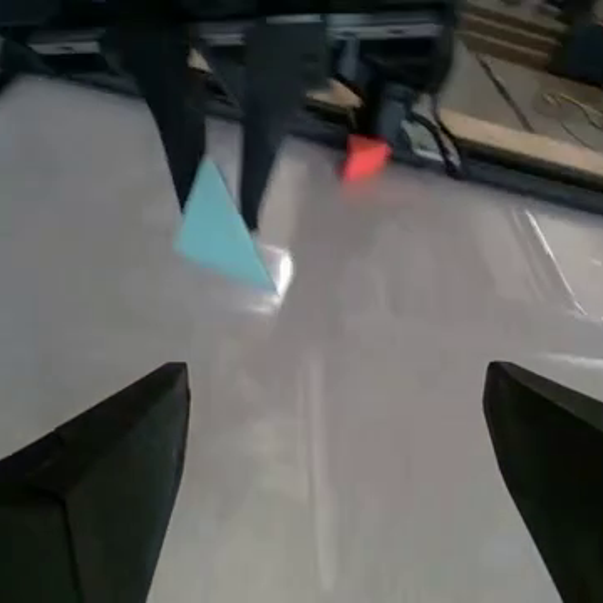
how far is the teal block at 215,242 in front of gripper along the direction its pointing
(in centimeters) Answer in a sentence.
In the pointing direction, the distance still to close between the jaws and the teal block at 215,242 is 9.8 centimeters.

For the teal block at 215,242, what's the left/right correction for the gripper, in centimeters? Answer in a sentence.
The left/right gap between the gripper fingers and the teal block at 215,242 measures 3.4 centimeters left.

